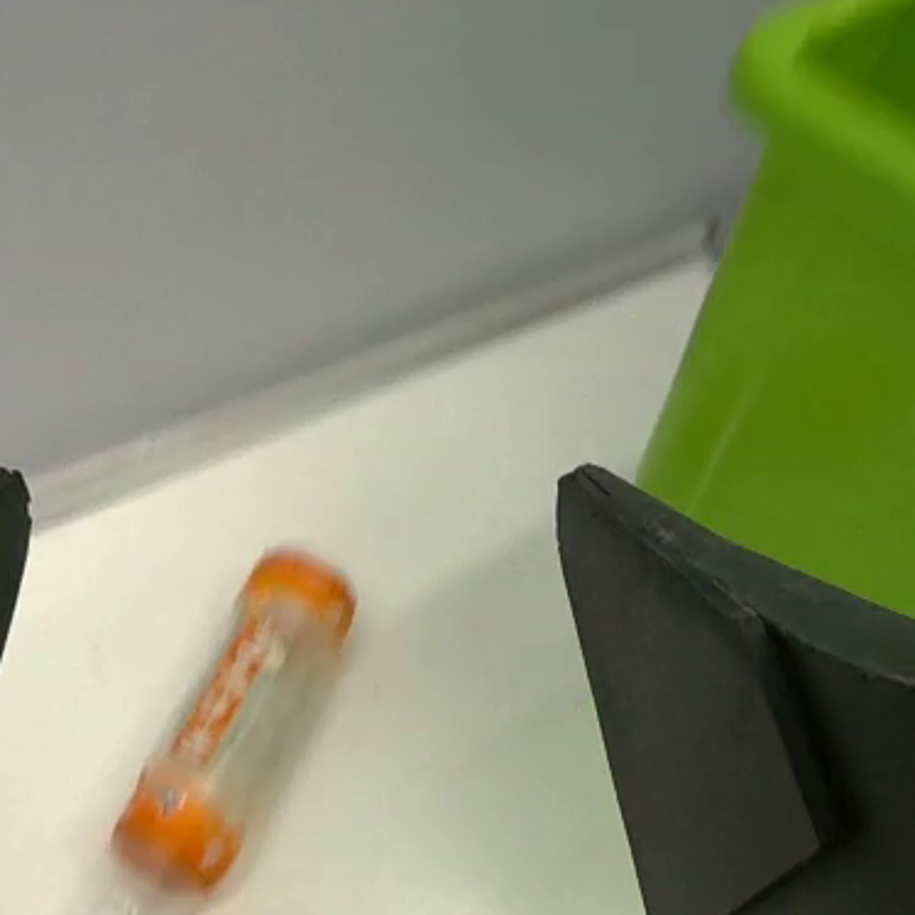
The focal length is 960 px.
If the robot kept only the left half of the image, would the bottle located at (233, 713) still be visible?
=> yes
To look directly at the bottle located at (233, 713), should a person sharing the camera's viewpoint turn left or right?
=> left
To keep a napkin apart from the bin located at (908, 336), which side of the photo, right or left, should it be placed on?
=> left
